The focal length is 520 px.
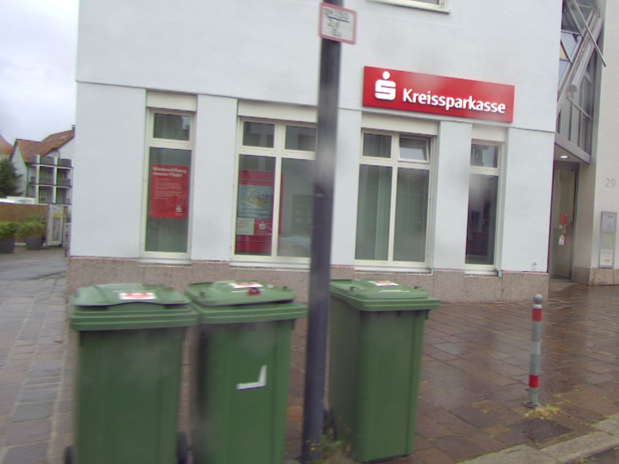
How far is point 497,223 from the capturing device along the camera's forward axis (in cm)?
970

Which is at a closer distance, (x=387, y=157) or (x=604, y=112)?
(x=387, y=157)

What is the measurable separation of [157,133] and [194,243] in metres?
1.91

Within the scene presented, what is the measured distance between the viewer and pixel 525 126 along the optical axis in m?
9.62

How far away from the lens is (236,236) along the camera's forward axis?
9.19 m

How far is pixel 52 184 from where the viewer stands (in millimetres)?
80287

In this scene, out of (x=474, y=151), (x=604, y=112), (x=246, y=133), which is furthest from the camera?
(x=604, y=112)

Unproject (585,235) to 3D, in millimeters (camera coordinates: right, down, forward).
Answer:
(7096, 79, 13031)

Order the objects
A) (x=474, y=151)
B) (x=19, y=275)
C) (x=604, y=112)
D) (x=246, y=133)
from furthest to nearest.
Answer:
1. (x=604, y=112)
2. (x=19, y=275)
3. (x=474, y=151)
4. (x=246, y=133)

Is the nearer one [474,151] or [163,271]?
[163,271]

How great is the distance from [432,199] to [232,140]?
3666 mm

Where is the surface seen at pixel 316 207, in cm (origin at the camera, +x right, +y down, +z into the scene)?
(5, -14, 314)

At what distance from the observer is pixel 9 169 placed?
7189cm

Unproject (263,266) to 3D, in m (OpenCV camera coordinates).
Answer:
(-0.78, 0.56, 8.98)

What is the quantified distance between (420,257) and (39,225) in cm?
1877

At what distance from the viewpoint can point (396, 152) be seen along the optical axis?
31.0 feet

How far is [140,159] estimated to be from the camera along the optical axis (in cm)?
865

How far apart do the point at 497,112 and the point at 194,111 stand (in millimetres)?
5371

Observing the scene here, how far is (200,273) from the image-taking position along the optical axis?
8.62 metres

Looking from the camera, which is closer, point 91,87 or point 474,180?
point 91,87

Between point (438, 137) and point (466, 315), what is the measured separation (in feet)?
10.5

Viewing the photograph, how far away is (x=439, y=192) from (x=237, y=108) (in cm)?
382

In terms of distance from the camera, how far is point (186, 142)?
8.82 m
